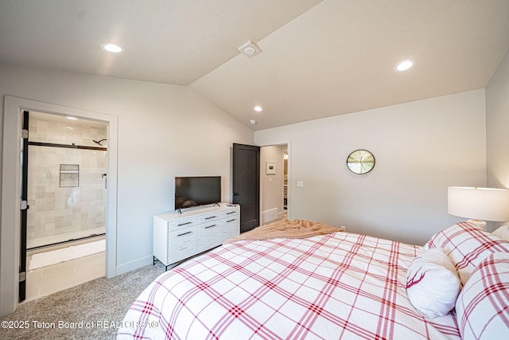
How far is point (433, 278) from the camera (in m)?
0.921
